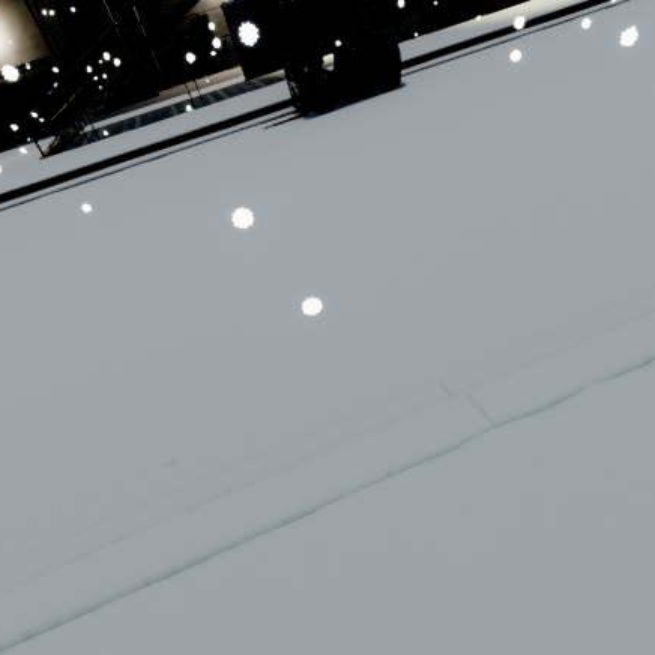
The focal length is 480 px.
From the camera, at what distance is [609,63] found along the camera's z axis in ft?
30.4

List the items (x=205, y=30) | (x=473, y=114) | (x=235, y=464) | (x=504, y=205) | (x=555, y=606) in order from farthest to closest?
(x=205, y=30), (x=473, y=114), (x=504, y=205), (x=235, y=464), (x=555, y=606)

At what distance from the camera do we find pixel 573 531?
2.20m

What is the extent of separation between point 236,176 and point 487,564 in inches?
330

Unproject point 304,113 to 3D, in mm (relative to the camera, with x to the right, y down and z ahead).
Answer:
(-522, -4905, 11543)

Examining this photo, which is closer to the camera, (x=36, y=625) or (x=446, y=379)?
(x=36, y=625)

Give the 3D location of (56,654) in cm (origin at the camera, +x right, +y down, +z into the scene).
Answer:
(-136, 164, 233)

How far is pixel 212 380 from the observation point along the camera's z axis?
4.29 meters

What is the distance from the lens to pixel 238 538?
2.59m

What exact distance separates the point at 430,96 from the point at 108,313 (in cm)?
811

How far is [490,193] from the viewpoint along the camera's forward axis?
6.03 m

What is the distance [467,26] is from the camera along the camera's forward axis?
1492cm

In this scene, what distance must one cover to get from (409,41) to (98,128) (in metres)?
10.7

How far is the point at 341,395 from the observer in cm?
372

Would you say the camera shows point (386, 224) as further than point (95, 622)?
Yes

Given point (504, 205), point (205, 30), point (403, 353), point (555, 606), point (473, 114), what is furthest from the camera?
point (205, 30)

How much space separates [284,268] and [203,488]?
309cm

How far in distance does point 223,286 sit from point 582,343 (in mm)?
3939

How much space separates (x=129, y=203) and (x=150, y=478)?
7.29 metres

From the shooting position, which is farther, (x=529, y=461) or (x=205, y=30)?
(x=205, y=30)

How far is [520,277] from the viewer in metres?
4.43

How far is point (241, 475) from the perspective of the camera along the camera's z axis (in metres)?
3.22

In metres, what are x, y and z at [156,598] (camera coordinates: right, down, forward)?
(-0.89, 1.42, 2.44)
